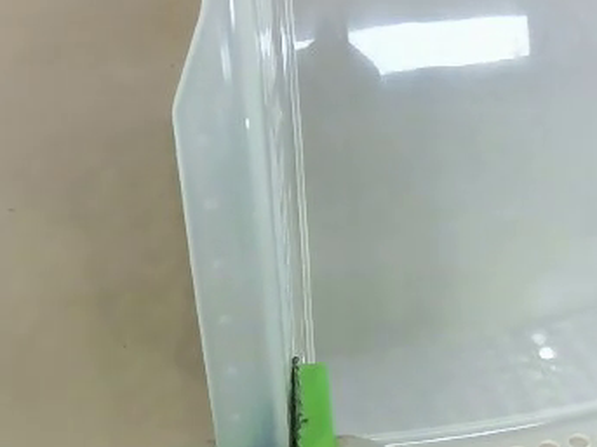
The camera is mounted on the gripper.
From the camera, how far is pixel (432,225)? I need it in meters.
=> 0.174
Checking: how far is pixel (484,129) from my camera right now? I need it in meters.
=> 0.166
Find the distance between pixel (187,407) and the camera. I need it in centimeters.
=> 19.1
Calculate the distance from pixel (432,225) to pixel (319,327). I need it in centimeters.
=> 4.5
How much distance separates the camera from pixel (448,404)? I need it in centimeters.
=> 19.6
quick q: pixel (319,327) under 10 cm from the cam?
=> No.
